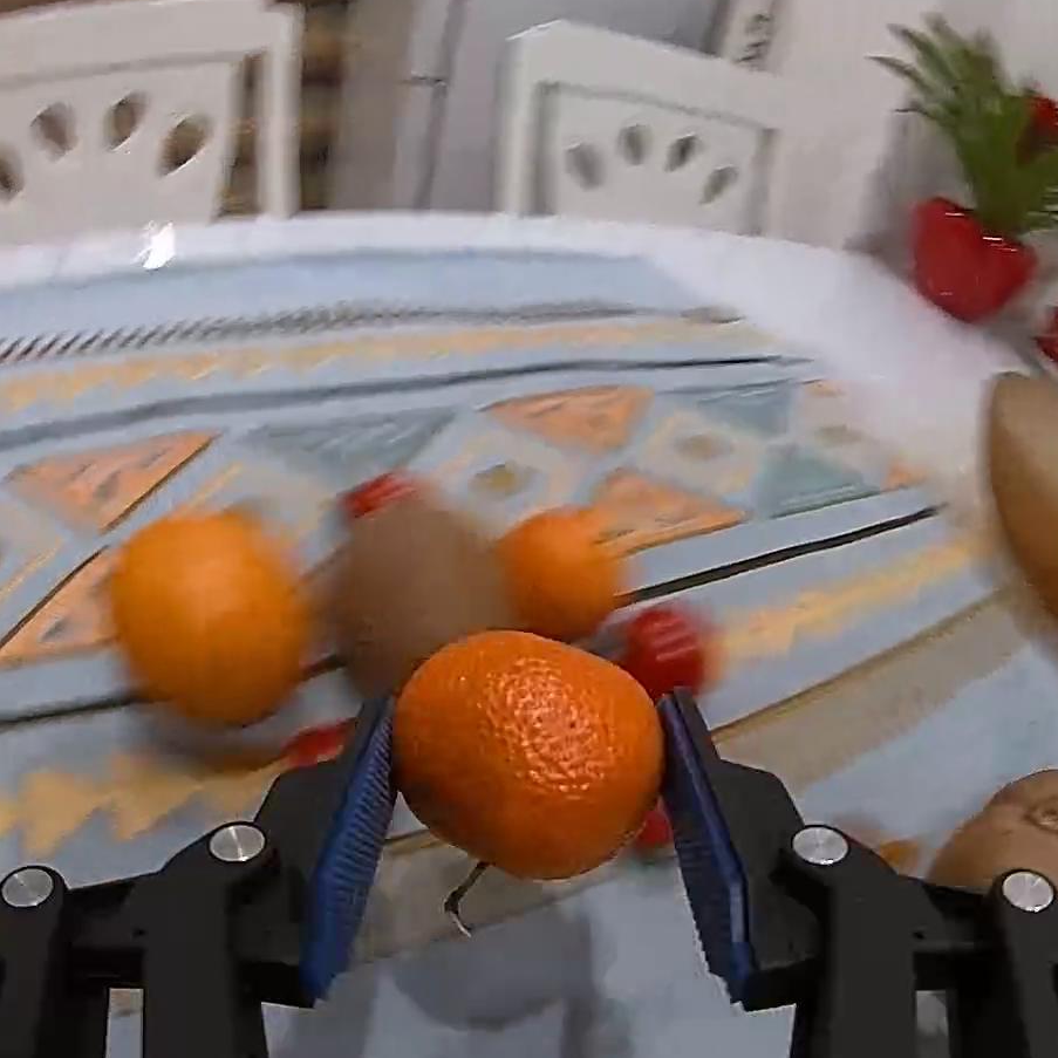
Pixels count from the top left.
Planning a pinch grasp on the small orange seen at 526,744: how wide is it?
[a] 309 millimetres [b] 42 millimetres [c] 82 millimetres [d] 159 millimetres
[b]
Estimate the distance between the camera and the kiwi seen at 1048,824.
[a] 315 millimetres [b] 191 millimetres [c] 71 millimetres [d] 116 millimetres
[d]
